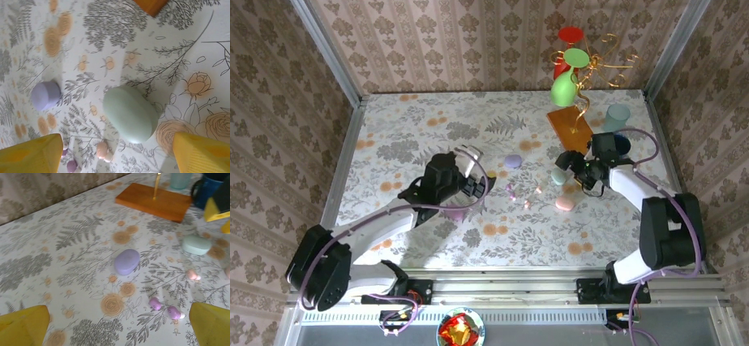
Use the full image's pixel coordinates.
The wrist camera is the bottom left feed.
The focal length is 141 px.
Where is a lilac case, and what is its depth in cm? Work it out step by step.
Pixel: (127, 261)
Endpoints: (116, 272), (137, 251)
Size in pixels = sqrt((137 - 116)^2 + (272 - 251)^2) = 30 px
Real size: about 6.1 cm
Depth = focal length * real size / size in pixels = 141 * 6.1 / 30 = 28.7 cm
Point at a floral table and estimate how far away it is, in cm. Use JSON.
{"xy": [71, 241], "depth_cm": 35.9}
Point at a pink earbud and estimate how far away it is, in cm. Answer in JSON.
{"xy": [193, 275], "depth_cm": 27.0}
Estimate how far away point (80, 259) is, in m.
0.322
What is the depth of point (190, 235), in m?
0.319
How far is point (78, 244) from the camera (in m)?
0.351
